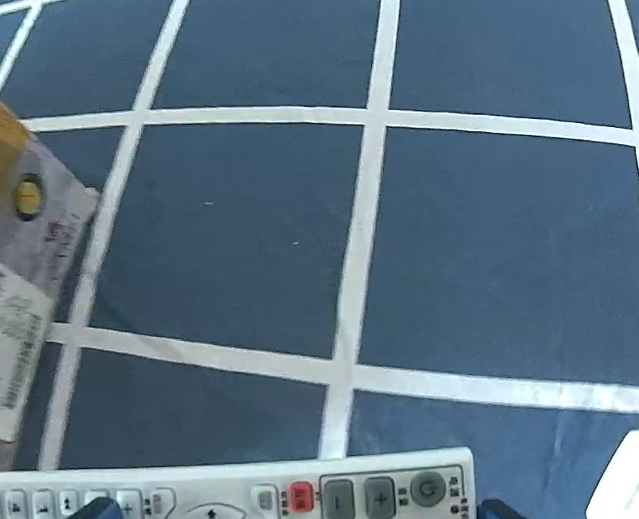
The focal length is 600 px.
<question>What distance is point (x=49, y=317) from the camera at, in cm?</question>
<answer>32.7 centimetres</answer>
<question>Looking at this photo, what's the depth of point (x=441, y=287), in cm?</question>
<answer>30.3 centimetres</answer>
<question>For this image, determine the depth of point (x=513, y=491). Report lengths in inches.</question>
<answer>10.1 inches</answer>
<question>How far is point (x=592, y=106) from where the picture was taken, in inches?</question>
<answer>13.1 inches</answer>
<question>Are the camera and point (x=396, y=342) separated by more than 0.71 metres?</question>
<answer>no</answer>
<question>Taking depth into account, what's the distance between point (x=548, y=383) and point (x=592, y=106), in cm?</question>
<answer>17.1 centimetres</answer>
